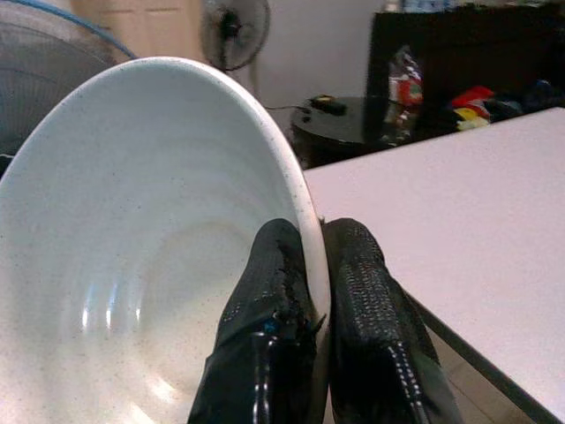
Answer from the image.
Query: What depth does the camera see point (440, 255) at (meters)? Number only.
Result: 0.359
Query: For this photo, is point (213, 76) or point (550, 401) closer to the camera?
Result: point (213, 76)
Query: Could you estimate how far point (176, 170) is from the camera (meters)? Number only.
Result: 0.138
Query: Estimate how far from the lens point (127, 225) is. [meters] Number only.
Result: 0.151
